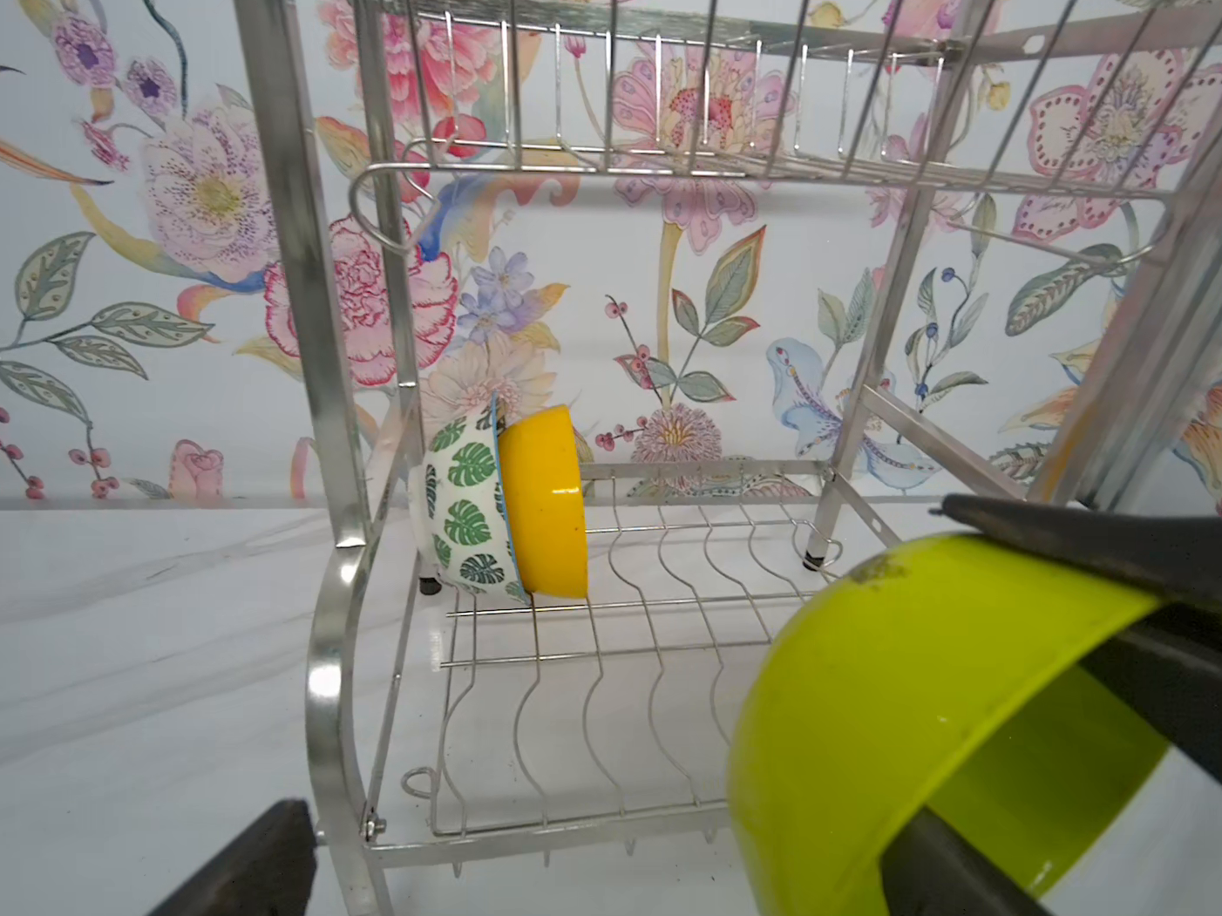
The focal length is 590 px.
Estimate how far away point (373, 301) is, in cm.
49.7
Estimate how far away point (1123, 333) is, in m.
0.24
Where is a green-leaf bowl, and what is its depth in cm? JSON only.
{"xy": [463, 500], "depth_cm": 29.6}
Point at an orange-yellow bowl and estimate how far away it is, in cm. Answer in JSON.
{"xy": [547, 500], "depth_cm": 30.5}
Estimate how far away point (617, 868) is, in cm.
28.4
